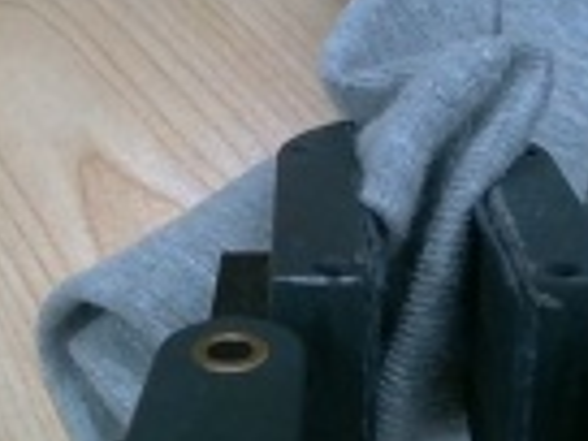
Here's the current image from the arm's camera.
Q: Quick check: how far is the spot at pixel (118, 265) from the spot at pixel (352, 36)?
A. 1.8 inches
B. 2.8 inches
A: A
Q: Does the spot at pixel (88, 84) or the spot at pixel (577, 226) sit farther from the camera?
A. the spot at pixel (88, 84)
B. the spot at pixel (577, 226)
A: A
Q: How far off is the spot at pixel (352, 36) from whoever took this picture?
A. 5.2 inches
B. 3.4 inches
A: A
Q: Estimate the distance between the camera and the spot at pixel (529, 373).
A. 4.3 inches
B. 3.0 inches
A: B
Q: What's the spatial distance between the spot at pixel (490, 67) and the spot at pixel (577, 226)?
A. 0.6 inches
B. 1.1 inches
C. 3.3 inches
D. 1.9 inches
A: B
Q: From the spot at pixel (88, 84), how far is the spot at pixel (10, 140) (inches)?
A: 0.7 inches.
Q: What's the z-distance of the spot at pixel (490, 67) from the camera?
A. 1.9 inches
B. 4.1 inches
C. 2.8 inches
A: B
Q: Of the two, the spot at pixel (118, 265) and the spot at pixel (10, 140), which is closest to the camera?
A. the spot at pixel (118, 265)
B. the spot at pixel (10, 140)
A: A
